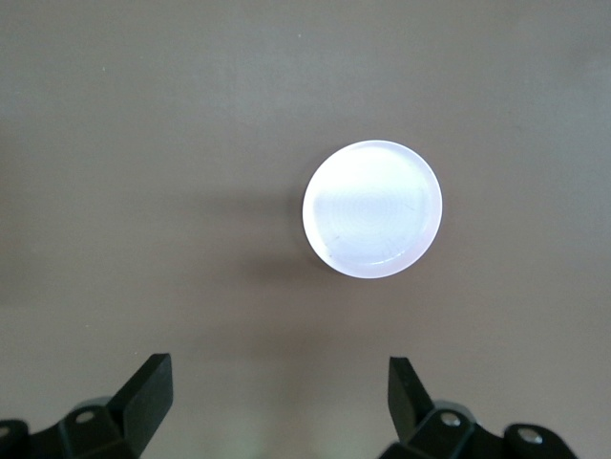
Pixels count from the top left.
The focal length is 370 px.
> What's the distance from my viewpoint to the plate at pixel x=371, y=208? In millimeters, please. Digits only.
496
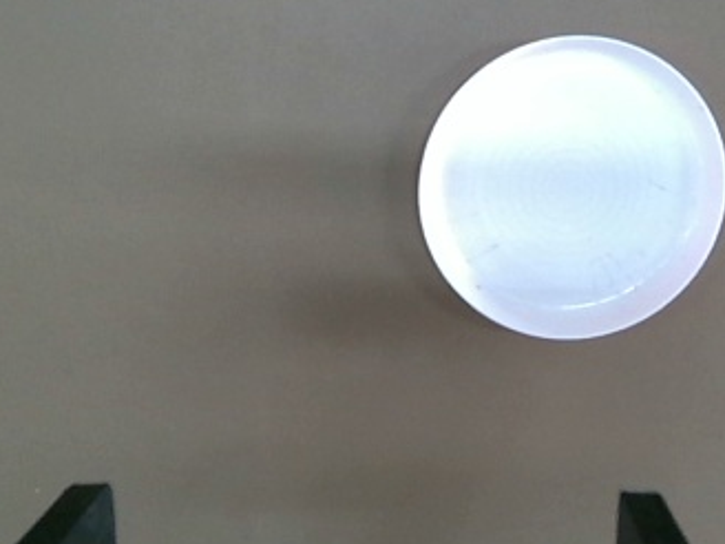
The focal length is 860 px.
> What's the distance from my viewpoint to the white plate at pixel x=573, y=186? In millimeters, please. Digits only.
509
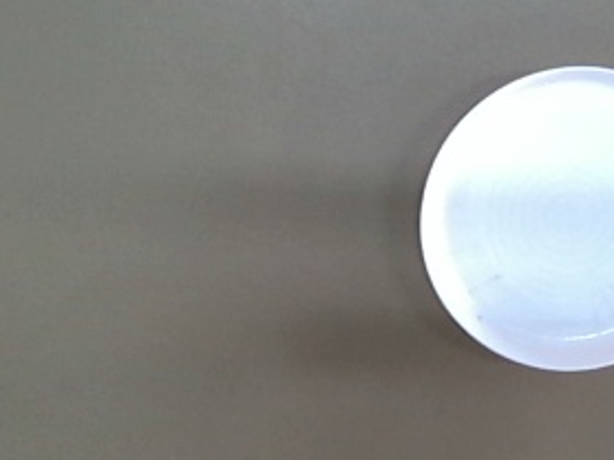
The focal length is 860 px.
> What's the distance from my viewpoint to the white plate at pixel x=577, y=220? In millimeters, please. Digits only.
501
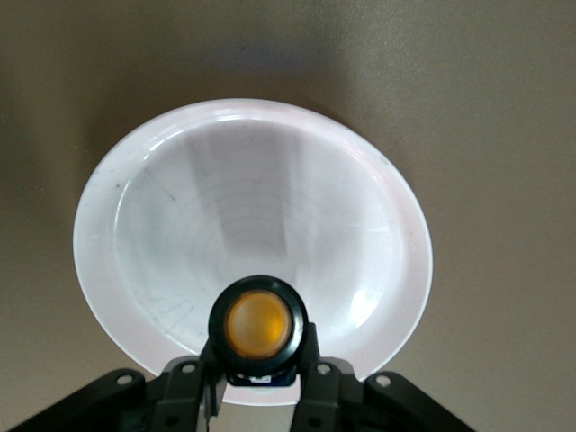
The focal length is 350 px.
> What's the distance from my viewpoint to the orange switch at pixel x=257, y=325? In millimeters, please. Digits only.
130
